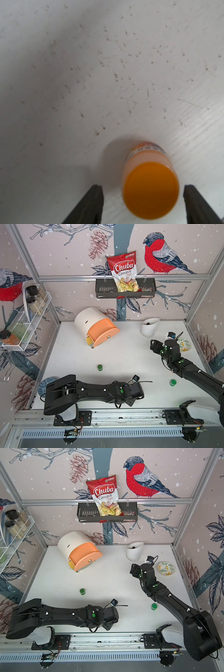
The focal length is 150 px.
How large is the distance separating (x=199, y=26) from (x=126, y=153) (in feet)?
0.35

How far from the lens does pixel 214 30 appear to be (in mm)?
100

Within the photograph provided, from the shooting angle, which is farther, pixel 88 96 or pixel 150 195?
pixel 88 96

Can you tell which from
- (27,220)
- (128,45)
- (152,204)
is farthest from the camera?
(27,220)

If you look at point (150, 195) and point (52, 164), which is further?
point (52, 164)

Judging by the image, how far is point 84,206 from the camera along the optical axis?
83 millimetres

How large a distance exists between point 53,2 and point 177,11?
0.303 feet

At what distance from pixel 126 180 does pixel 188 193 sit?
0.04m

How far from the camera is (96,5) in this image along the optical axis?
11.5cm

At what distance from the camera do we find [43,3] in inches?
4.77

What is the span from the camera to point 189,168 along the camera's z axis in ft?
0.36

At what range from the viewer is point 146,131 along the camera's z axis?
115mm

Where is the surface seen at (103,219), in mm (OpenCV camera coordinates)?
(-5, 78, 125)

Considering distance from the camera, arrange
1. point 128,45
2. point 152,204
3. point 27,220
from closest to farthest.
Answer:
point 152,204, point 128,45, point 27,220

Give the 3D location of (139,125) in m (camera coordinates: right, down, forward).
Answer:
(0.021, 0.010, 0.115)

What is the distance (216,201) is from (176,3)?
14.8cm

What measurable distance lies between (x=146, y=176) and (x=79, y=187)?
6.2cm

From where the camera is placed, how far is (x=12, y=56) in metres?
0.13

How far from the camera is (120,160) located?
0.392ft

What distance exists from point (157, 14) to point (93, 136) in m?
0.10

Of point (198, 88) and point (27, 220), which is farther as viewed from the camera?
point (27, 220)

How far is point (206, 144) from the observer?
0.351 feet

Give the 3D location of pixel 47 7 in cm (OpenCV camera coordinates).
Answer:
(-4.6, -7.2, 12.1)
